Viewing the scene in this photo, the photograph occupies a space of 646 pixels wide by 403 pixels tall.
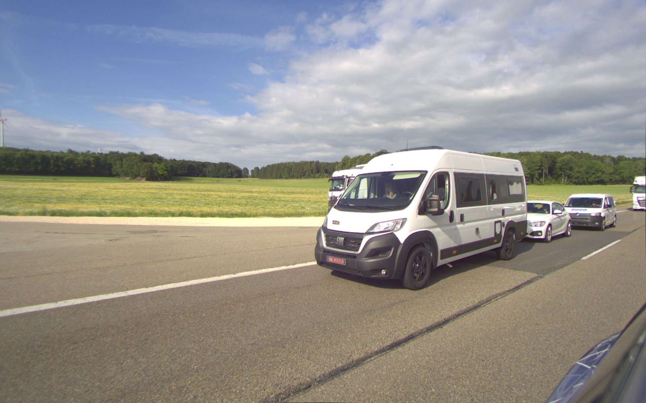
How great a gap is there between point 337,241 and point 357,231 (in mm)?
478

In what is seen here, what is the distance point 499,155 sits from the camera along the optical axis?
7963mm

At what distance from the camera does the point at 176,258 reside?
8134mm

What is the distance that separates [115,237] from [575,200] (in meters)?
22.0

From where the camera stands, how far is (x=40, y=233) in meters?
13.1

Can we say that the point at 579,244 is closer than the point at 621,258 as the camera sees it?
No

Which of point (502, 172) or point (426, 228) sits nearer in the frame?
point (426, 228)

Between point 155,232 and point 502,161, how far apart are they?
12.9 m

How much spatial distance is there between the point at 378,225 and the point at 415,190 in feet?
2.95

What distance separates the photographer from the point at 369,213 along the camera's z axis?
5675 millimetres

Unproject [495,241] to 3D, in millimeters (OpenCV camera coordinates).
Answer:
(3975, 961, 7513)

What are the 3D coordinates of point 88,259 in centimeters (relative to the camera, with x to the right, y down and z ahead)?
(-551, 142, 798)

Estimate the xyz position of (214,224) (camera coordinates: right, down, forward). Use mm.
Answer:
(-5853, 1429, 18738)

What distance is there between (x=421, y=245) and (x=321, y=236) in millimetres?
1773

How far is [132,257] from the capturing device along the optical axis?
8.18 meters

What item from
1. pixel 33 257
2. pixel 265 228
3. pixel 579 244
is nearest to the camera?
pixel 33 257

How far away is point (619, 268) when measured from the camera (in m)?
7.05

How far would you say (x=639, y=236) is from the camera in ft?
42.4

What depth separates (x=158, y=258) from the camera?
8048 millimetres

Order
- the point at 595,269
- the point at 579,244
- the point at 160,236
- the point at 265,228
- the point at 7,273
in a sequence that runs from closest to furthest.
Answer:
the point at 7,273 → the point at 595,269 → the point at 579,244 → the point at 160,236 → the point at 265,228

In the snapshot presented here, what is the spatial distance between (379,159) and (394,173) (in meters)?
0.77

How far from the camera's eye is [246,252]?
8.86 meters

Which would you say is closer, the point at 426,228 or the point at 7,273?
the point at 426,228
